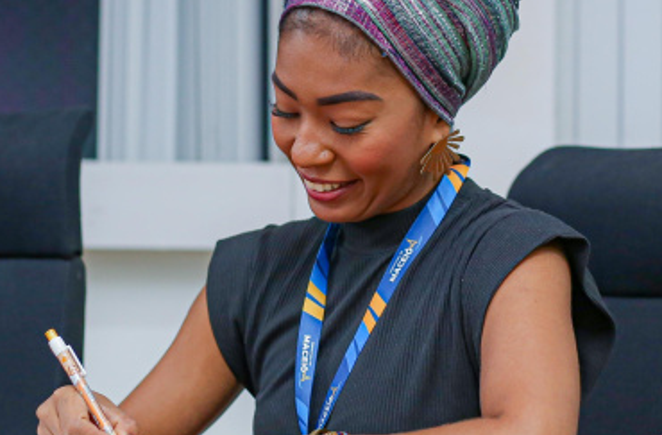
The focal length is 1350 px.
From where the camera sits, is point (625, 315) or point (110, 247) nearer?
point (625, 315)

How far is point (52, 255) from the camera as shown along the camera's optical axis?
2.08m

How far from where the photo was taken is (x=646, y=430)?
1888 mm

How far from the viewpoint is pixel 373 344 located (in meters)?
1.73

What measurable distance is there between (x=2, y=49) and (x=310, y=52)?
63.7 inches

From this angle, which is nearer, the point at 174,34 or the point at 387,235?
the point at 387,235

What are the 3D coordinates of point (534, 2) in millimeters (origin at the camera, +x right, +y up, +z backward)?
(425, 449, -2793)

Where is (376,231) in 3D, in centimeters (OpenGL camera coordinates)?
(6, -2, -183)

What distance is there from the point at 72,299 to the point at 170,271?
2.68ft

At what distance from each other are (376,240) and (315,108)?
0.22 m

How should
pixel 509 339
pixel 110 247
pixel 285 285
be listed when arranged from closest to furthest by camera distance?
pixel 509 339 → pixel 285 285 → pixel 110 247

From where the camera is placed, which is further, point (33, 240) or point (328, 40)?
point (33, 240)

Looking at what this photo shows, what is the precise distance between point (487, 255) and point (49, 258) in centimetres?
75

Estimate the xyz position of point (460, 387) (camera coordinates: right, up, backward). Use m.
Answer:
(0.16, -0.21, -1.68)

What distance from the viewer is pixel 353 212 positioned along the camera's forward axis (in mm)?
1769

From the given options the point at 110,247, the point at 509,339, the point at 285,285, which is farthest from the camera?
the point at 110,247

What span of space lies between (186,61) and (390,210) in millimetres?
1295

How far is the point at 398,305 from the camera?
1.74 m

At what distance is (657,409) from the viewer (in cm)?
188

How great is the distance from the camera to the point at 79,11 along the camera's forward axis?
10.2ft

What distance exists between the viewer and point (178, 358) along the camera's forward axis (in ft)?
6.43

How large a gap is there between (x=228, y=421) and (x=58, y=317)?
36.0 inches

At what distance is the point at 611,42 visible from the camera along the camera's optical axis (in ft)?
9.70
